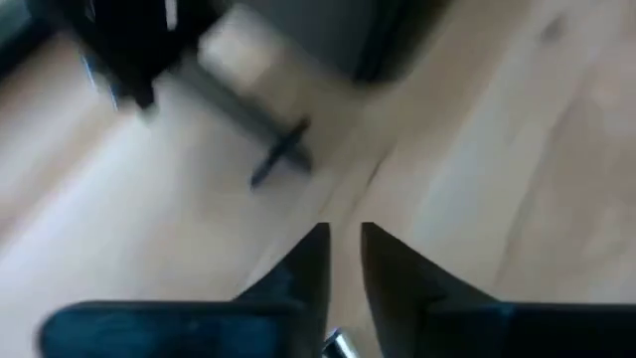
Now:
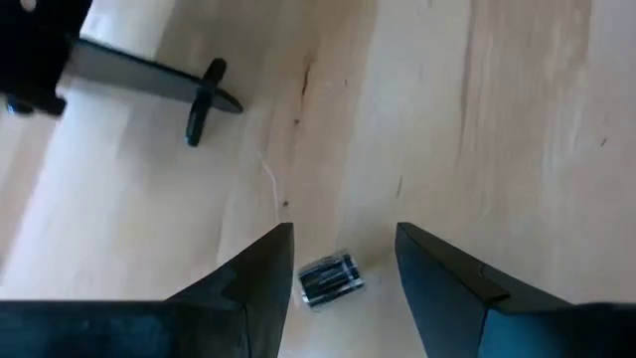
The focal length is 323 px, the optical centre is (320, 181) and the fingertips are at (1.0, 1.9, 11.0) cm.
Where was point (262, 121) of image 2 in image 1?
[325, 190]
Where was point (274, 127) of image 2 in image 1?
[333, 200]
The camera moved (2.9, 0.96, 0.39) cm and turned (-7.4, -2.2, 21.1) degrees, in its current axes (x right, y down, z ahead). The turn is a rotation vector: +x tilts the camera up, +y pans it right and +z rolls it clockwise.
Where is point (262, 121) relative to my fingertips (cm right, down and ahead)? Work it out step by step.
In image 1: (325, 190)
Lens distortion: small
With the camera's turn undone = (325, 190) rotated by (7.4, 2.2, -21.1) degrees = (332, 144)
Shift in x = 332 - 262 = 70 px
Pixels from centre = 332 - 320 = 12 px
Depth = (focal length · move right - pixels from centre · move ahead) / shift = (323 · 2.9 - 12 · 0.39) / 70 = (936.7 - 4.68) / 70 = 932.02 / 70 = 13.3 cm
Right of the camera = (x - centre x) · depth / focal length = (262 - 320) · 13.3 / 323 = -2.4 cm
Down from the camera = (y - centre y) · depth / focal length = (121 - 181) · 13.3 / 323 = -2.5 cm
From the fingertips = (right, down, depth) - fingertips = (-2.4, -2.5, 13.3) - (1.0, 1.9, 11.0) = (-3.4, -4.4, 2.3) cm
Would closing now pinch that exact spot? no
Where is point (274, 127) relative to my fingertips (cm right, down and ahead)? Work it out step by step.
In image 1: (333, 200)
Lens distortion: small
With the camera's turn undone = (333, 200) rotated by (7.4, 2.2, -21.1) degrees = (344, 151)
Shift in x = 344 - 274 = 70 px
Pixels from centre = 344 - 320 = 24 px
Depth = (focal length · move right - pixels from centre · move ahead) / shift = (323 · 2.9 - 24 · 0.39) / 70 = (936.7 - 9.36) / 70 = 927.34 / 70 = 13.2 cm
Right of the camera = (x - centre x) · depth / focal length = (274 - 320) · 13.2 / 323 = -1.9 cm
Down from the camera = (y - centre y) · depth / focal length = (127 - 181) · 13.2 / 323 = -2.2 cm
From the fingertips = (right, down, depth) - fingertips = (-1.9, -2.2, 13.2) - (1.0, 1.9, 11.0) = (-2.9, -4.1, 2.2) cm
Would closing now pinch that exact spot? no
